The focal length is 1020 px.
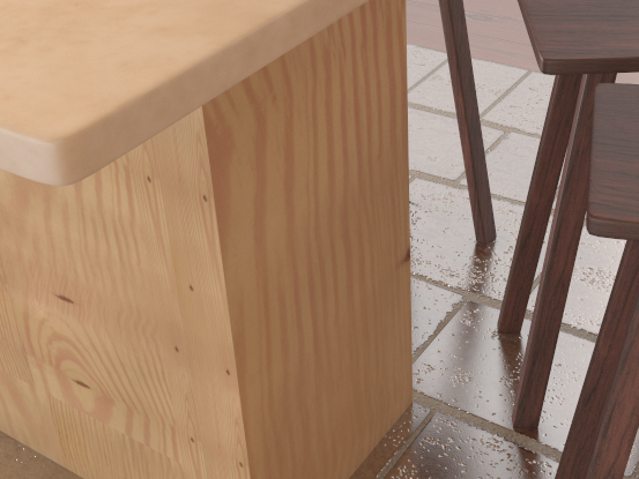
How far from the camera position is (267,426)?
1.75 meters

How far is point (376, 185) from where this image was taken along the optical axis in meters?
1.84

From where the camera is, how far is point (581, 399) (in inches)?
73.5

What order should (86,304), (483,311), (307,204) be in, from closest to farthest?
1. (307,204)
2. (86,304)
3. (483,311)

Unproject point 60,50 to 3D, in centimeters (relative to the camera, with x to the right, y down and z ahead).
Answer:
(-21, -15, 82)

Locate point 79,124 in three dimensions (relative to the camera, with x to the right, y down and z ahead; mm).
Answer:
(-167, -80, 707)

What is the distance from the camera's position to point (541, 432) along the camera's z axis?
2.17 meters

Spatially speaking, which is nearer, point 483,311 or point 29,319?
point 29,319

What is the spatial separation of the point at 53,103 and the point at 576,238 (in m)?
1.39

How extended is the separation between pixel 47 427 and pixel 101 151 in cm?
151

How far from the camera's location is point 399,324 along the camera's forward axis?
209 centimetres

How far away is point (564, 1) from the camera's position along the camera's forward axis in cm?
187

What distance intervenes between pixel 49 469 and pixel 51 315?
0.45 metres

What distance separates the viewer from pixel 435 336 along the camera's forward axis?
2.43m

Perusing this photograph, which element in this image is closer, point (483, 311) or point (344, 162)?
point (344, 162)

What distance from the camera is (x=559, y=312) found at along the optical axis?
203 cm

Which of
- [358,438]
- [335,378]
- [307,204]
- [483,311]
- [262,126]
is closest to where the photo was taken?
[262,126]

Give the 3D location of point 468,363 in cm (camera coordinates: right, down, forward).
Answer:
(34, 28, 235)

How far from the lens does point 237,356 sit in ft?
5.29

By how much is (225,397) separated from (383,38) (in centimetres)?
65

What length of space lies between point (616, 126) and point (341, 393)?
2.51ft

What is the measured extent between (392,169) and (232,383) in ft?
1.64
